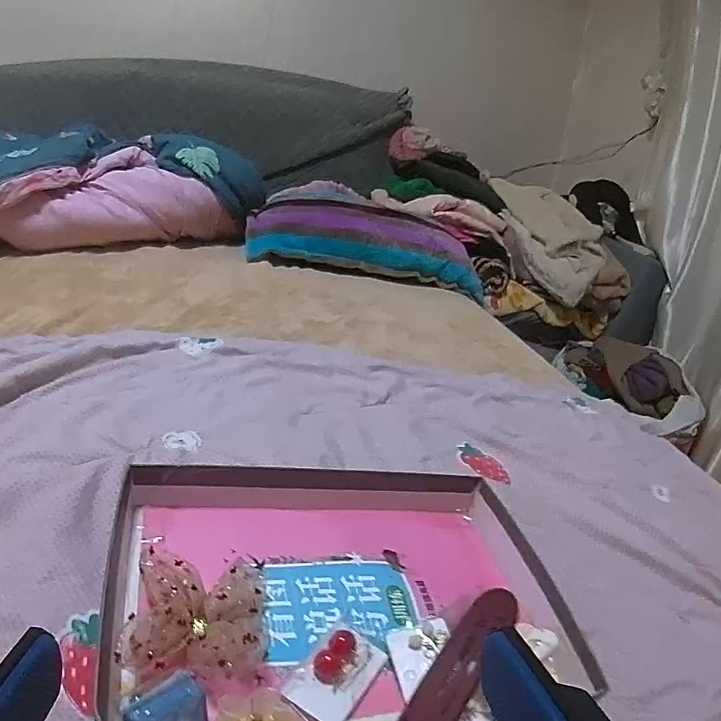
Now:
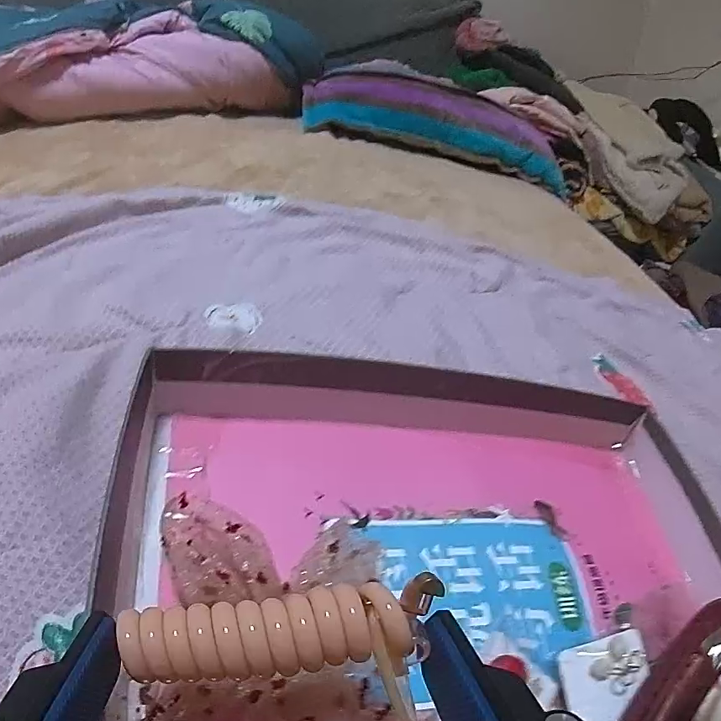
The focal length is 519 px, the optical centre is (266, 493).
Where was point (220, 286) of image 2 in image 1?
[173, 417]
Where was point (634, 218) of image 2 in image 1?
[556, 304]
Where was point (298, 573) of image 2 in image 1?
[215, 588]
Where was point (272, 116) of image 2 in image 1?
[221, 244]
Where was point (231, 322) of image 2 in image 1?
[180, 444]
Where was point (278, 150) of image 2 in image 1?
[224, 284]
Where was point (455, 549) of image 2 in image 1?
[318, 579]
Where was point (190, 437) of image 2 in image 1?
[155, 519]
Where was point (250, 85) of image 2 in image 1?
[201, 217]
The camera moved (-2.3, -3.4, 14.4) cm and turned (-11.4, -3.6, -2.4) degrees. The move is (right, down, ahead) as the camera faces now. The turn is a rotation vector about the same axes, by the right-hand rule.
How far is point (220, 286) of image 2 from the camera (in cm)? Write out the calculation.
In image 1: (173, 417)
Lens distortion: too large to triangulate
Estimated depth: about 31.9 cm
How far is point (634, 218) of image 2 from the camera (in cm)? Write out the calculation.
In image 1: (556, 304)
Lens distortion: too large to triangulate
Estimated depth: about 115.4 cm
